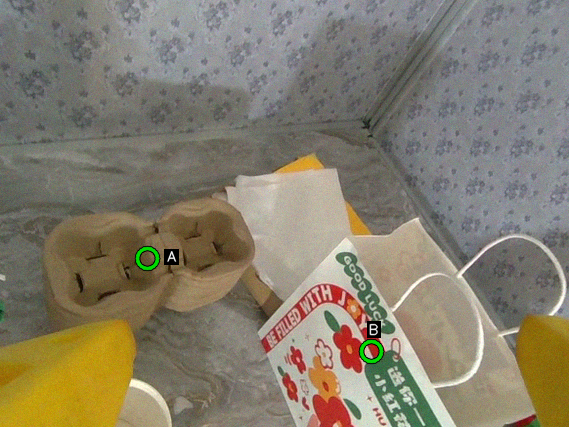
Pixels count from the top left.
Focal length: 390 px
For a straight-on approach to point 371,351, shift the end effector 1.8 in to the right and 8.3 in down.
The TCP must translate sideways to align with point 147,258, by 7.3 in to the left.
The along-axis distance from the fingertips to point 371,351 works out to 7.4 in.
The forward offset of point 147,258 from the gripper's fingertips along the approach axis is 10.5 in.
